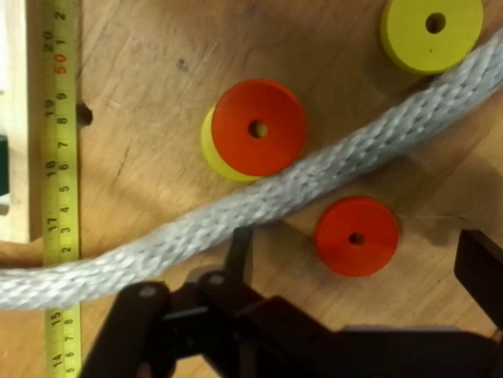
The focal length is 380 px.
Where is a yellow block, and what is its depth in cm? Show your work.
Pixel: (430, 28)
Endpoints: (381, 37), (478, 37)
Apparent size = 478 - 381 = 97 px
Actual size ~ 3.6 cm
Distance from the camera = focal length * actual size / apparent size = 380 * 3.6 / 97 = 14.1 cm
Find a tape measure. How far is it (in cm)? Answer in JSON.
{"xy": [62, 342], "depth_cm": 19.5}
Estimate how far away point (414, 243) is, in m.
0.179
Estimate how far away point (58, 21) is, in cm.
15.2
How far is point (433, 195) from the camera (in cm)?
17.2
